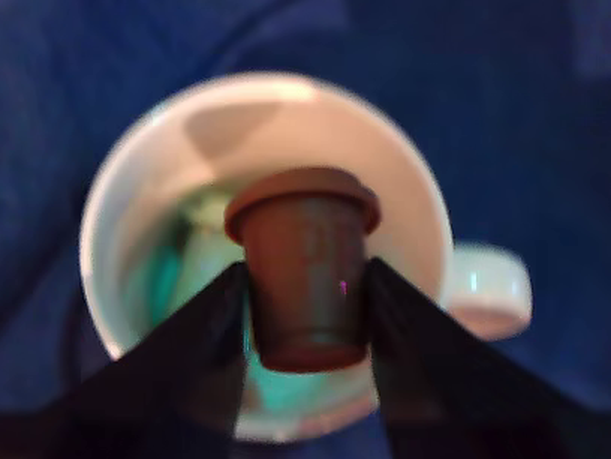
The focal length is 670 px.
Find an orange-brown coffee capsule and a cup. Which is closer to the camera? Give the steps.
Orange-brown coffee capsule: pixel (300, 222), depth ≈ 11.3 cm
Cup: pixel (228, 132), depth ≈ 16.8 cm
Compare the depths: 11.3 < 16.8
Closer to the camera: orange-brown coffee capsule
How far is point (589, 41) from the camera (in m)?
0.245
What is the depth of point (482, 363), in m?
0.087
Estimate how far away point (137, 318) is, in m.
0.152
